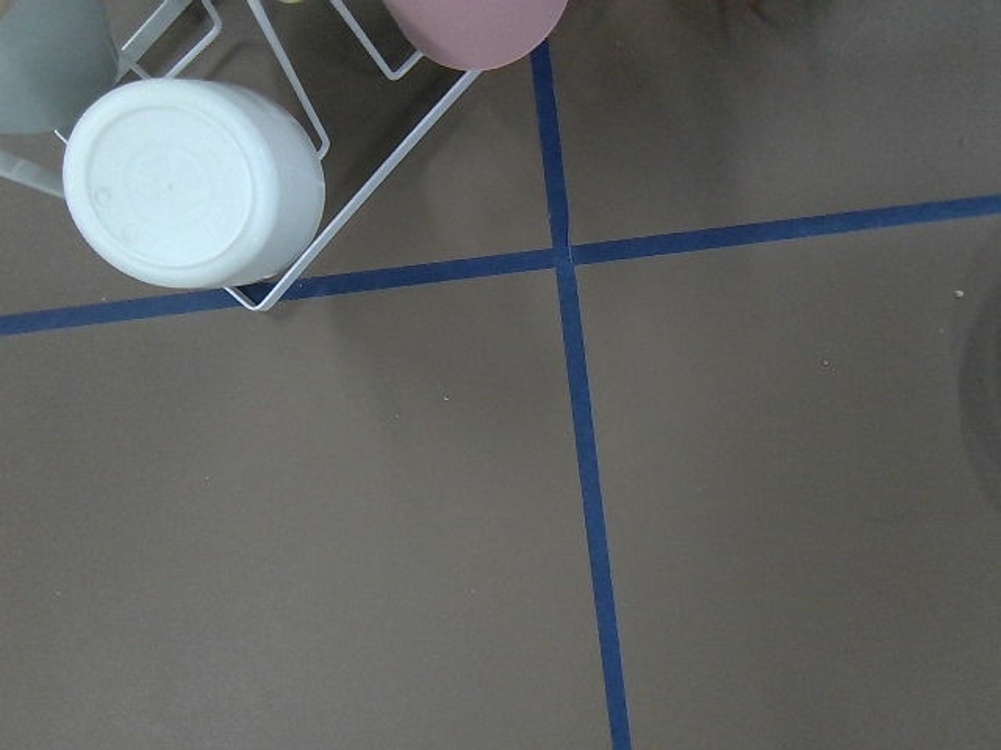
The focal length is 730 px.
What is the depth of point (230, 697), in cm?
37.2
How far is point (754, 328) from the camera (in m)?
0.36
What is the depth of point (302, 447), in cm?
36.5
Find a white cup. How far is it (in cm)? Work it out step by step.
Pixel: (193, 178)
Endpoints: (193, 80), (193, 286)
Size in the image = 286 − 80 = 206 px
Actual size ≈ 5.6 cm
Distance = focal length × actual size ÷ size in the image = 730 × 5.6 ÷ 206 = 19.8 cm
